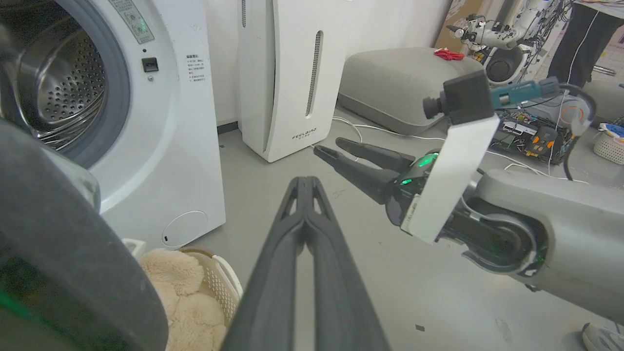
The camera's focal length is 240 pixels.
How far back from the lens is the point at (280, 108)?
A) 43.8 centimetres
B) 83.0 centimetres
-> B)
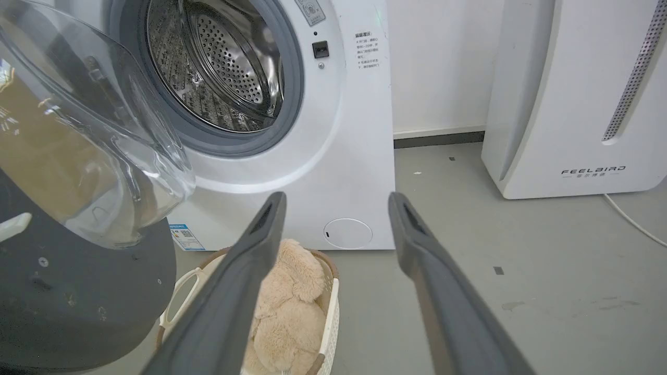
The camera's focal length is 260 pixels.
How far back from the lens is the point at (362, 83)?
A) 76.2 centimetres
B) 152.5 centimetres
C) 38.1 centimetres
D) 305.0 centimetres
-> C)
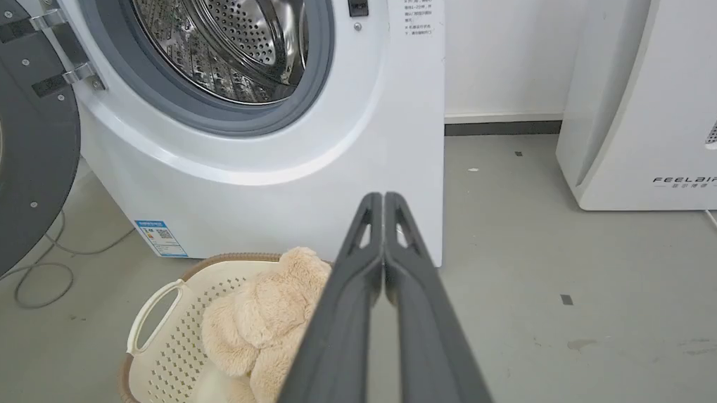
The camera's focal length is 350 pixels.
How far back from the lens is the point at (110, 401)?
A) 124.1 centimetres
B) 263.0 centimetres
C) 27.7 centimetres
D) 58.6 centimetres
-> D)
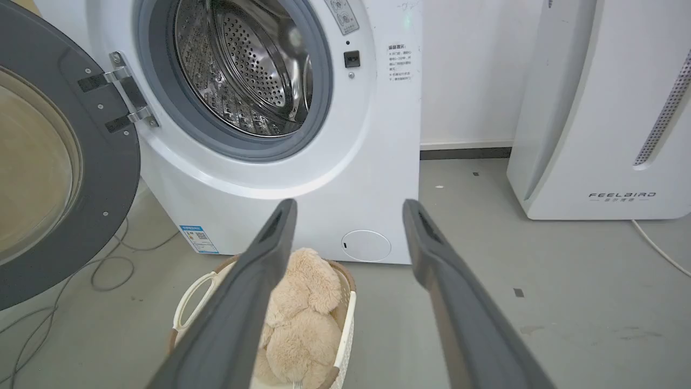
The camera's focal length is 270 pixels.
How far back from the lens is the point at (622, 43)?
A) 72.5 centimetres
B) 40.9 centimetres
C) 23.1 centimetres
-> B)
